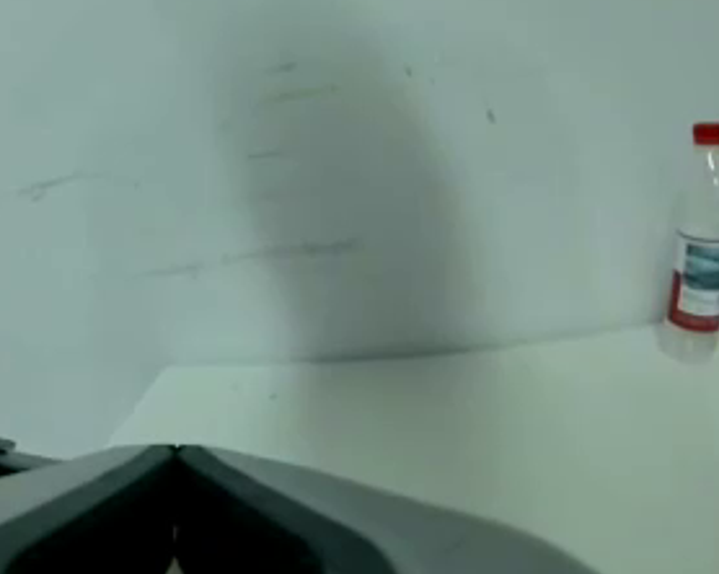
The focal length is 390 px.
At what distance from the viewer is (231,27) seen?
378 mm

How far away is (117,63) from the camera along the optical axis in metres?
0.374

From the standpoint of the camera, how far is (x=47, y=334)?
496 mm

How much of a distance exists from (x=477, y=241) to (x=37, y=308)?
2.114 ft

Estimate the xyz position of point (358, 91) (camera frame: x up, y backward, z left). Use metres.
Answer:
(0.210, -0.414, -0.010)

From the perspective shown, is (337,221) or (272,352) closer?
(337,221)

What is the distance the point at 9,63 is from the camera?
35.0 centimetres

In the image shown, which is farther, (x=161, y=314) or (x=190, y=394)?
(x=161, y=314)

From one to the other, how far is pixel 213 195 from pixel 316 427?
0.288 metres

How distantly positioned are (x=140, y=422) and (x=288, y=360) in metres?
0.201

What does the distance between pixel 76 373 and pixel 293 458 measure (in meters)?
0.428

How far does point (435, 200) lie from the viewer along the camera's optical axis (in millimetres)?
455

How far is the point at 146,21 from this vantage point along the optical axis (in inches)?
14.27

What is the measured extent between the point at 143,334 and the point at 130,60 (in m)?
0.384

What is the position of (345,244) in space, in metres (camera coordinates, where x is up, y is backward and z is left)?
(0.049, -0.465, 0.015)

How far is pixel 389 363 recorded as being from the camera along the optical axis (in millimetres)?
500

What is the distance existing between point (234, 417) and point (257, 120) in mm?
337

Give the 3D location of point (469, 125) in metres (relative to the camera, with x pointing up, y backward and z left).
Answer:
(0.169, -0.432, -0.127)

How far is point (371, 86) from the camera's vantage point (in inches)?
16.27

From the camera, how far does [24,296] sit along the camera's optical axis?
18.63 inches

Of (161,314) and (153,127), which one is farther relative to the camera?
(161,314)
